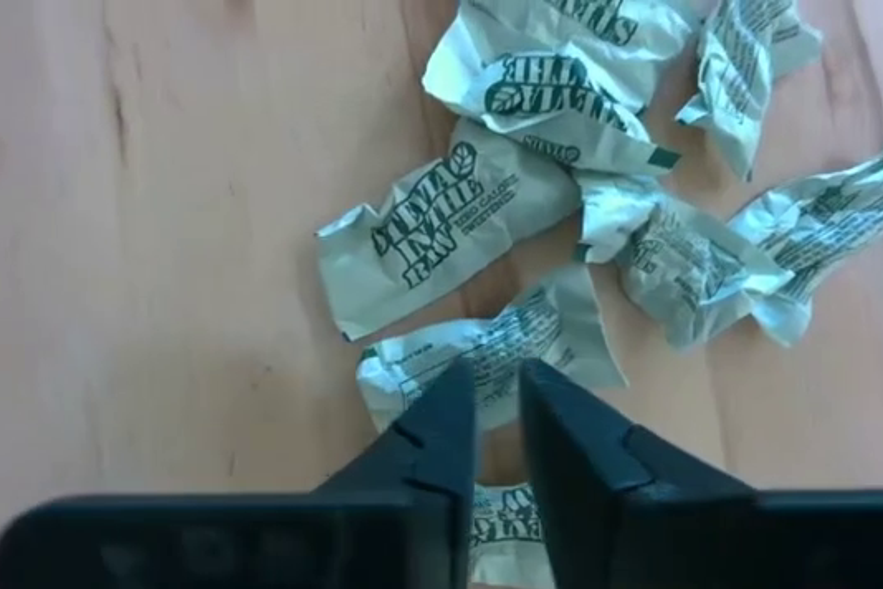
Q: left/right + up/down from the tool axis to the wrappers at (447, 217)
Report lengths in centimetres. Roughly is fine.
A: left 1 / up 3
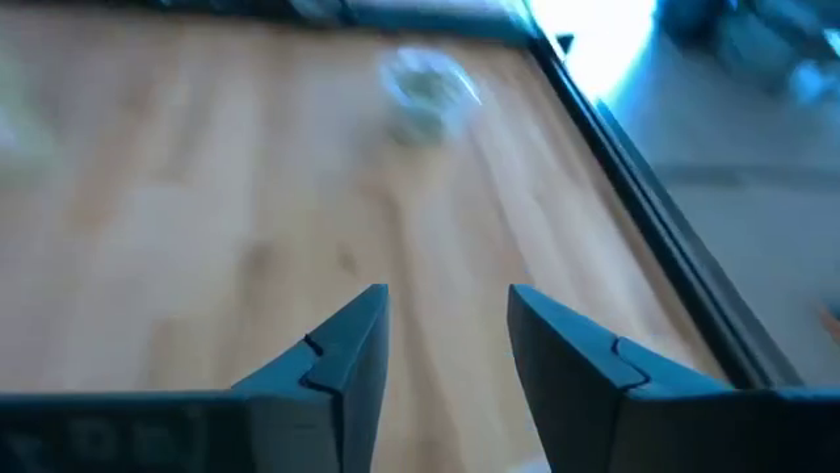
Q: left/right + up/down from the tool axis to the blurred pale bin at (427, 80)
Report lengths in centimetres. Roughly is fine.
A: left 0 / up 5
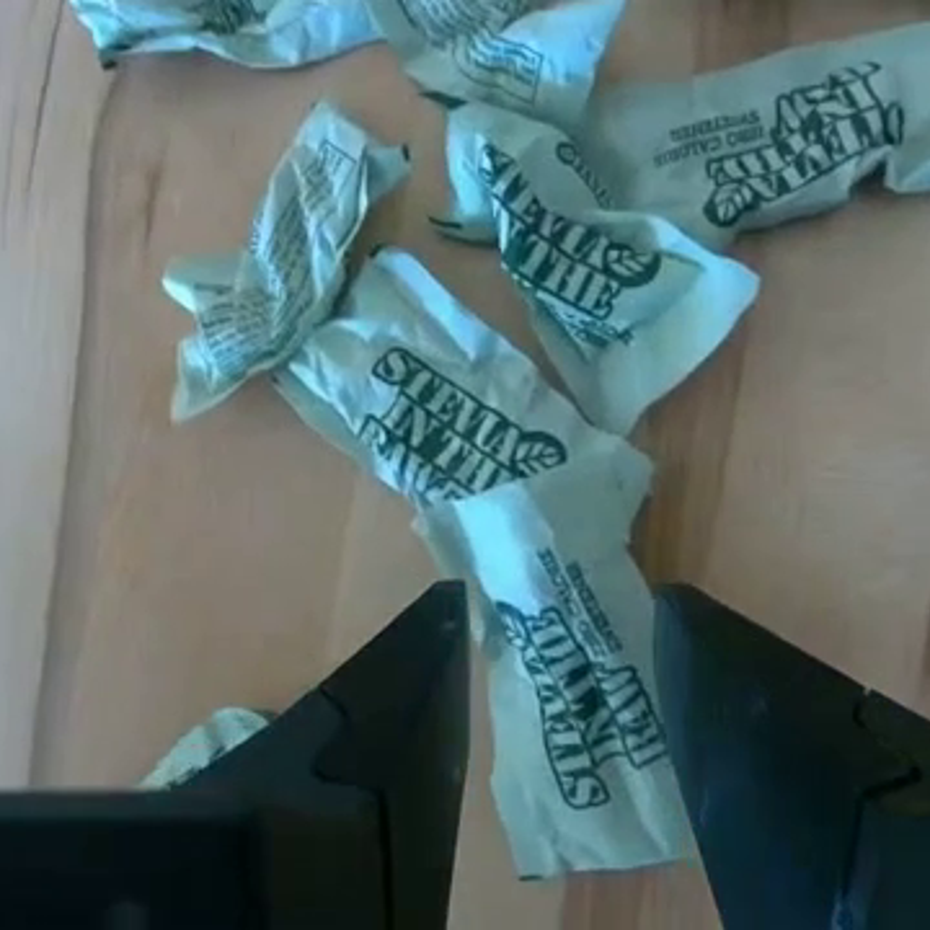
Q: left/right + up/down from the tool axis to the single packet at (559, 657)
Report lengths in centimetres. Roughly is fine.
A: left 0 / down 1
